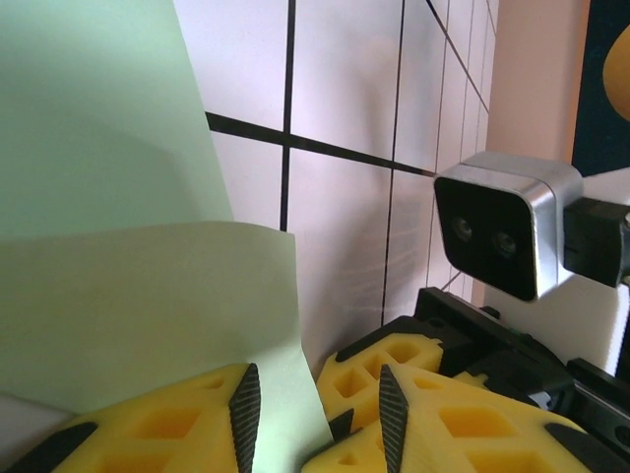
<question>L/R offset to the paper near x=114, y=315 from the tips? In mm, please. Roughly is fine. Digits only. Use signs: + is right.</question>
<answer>-39</answer>
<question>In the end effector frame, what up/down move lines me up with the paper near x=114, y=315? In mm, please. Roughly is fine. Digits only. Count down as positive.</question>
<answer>-27</answer>
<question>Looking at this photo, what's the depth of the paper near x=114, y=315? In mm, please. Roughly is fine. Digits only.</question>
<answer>73</answer>
